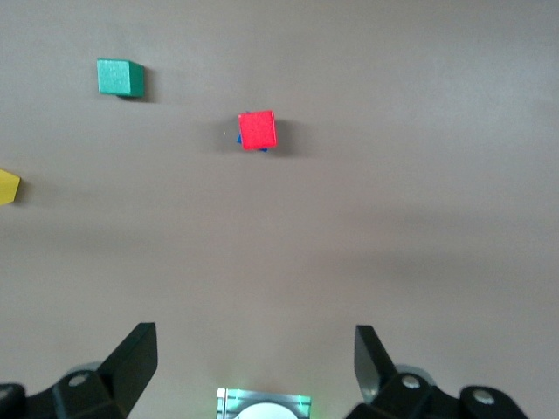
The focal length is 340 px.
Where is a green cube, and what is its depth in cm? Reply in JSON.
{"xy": [119, 76], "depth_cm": 50.2}
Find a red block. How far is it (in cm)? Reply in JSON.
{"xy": [257, 126], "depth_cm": 47.5}
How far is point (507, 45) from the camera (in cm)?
53.6
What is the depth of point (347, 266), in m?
0.63
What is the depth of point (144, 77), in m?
0.55
